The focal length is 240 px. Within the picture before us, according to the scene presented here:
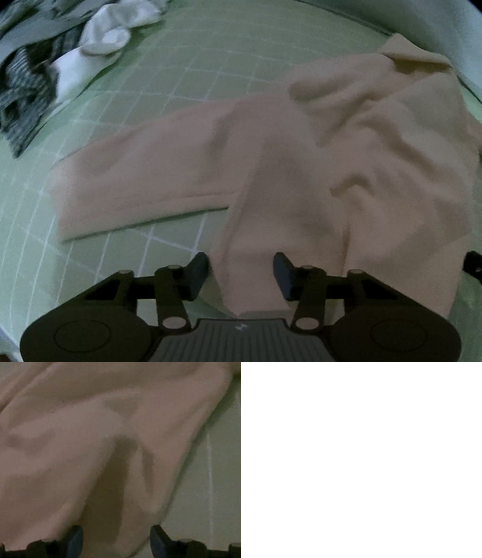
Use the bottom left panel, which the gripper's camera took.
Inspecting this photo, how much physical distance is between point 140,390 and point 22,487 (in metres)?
0.169

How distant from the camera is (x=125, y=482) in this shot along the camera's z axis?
19.5cm

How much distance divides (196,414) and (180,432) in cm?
3.0

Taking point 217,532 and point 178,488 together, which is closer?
point 217,532

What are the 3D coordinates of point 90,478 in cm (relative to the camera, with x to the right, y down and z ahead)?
(-2.2, 1.4, 17.5)

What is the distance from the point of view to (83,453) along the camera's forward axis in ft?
0.590

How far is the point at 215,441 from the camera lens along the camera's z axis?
217mm

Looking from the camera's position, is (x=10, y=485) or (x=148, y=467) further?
(x=148, y=467)

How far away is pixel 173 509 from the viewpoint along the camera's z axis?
19.0cm

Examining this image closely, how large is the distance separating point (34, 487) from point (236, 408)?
0.214 m

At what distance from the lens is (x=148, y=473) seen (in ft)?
0.690

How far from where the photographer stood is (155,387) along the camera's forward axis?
271mm

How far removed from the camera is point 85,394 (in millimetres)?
261

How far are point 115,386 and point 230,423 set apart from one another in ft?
0.436

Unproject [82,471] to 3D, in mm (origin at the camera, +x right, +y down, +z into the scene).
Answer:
(-28, 8, 175)

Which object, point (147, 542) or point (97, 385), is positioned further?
point (97, 385)

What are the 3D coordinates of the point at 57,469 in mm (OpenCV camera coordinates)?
(-47, 7, 179)

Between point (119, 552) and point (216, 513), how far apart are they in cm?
8.3

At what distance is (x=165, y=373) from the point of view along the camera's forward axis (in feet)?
0.901

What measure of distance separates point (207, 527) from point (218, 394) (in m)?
0.149

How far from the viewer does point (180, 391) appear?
0.853 ft

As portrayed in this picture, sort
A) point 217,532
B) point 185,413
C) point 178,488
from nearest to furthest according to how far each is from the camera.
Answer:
1. point 217,532
2. point 178,488
3. point 185,413

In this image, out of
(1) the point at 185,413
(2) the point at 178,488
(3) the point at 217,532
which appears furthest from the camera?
(1) the point at 185,413
